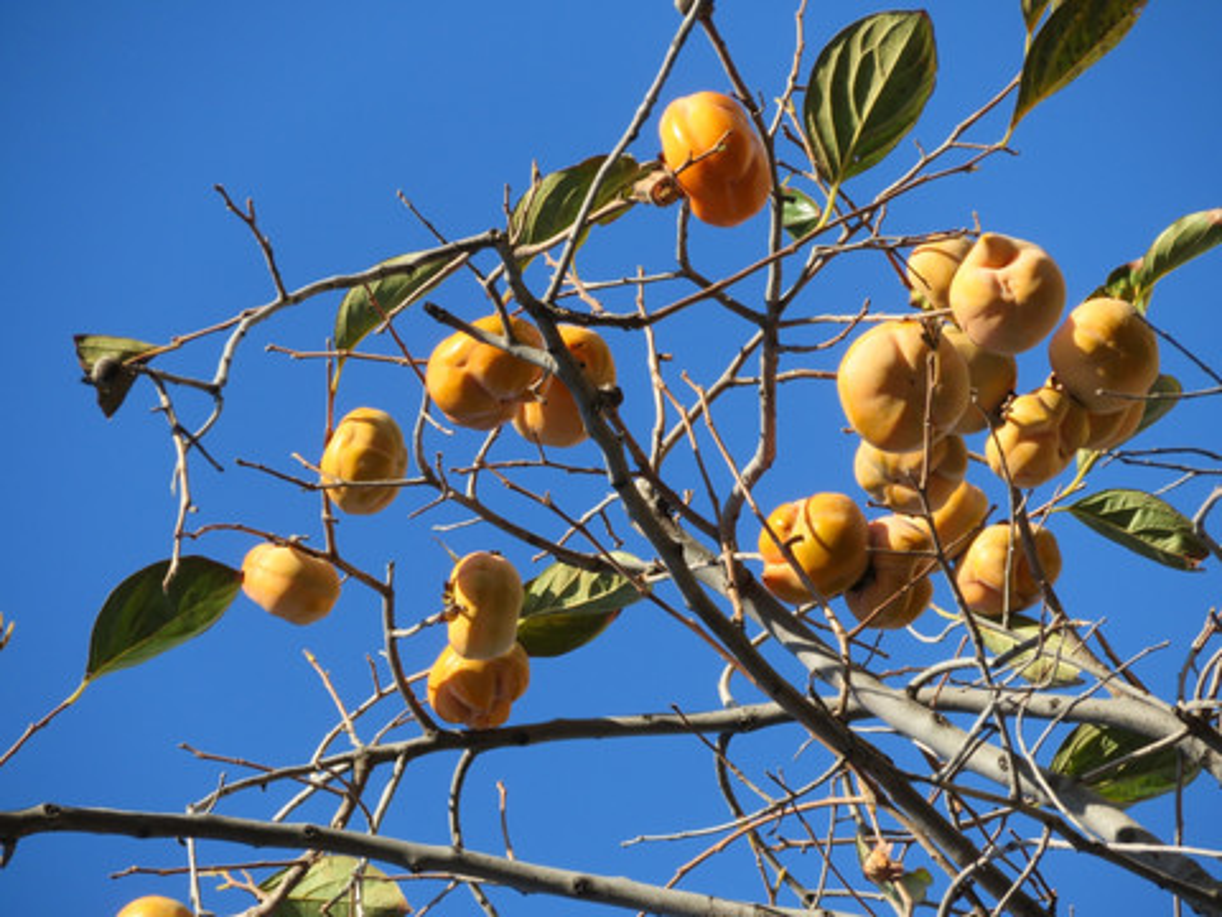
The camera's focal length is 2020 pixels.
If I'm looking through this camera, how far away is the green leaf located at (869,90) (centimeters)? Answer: 102.5
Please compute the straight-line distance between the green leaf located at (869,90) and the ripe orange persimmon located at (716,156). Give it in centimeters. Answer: 8.4
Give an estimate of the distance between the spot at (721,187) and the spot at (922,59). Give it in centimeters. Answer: 12.0
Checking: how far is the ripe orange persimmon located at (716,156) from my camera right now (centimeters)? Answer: 102.5
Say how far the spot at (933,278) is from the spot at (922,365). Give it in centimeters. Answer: 9.8
